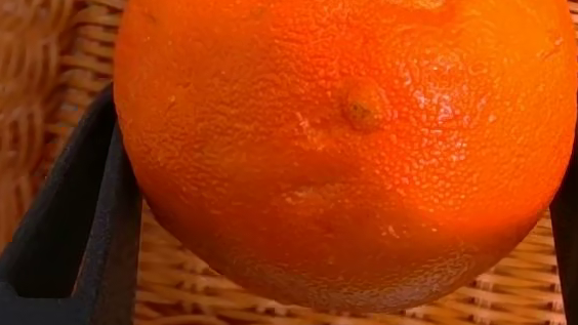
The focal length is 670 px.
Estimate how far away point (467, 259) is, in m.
0.09
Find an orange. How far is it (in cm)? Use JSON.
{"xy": [344, 48], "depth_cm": 8.0}
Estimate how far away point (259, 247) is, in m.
0.09
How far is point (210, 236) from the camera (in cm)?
9.3
